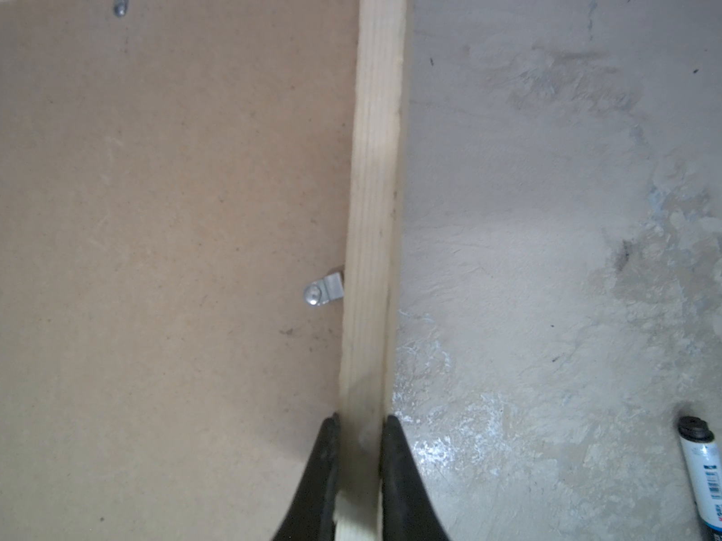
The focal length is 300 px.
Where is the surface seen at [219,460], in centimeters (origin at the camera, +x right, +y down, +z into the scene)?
(-9.9, 12.4, 21.4)

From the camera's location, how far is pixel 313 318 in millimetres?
212

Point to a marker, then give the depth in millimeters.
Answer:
[707, 478], 201 millimeters

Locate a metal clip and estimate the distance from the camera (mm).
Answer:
(323, 290), 210 mm

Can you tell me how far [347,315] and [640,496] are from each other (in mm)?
270

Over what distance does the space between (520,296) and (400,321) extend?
3.33 inches

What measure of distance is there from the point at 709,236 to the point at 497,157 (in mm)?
155

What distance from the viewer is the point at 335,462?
0.251 ft

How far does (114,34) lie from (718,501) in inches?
19.62

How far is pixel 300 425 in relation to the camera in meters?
0.214

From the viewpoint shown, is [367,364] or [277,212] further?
[277,212]

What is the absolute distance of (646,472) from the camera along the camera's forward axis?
21.5 cm

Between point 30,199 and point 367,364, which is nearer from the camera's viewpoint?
point 367,364

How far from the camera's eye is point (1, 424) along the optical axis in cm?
21.3

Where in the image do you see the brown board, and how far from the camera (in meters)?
[118,235], 0.211 meters

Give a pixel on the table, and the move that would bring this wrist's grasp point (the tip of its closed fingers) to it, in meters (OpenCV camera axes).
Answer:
(540,281), offset (0.126, -0.043, 0.117)

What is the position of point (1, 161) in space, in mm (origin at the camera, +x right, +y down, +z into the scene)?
(-252, -72, 210)

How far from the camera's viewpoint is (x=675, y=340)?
0.213 m

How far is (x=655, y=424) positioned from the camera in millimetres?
214

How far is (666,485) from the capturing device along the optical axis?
0.706 feet
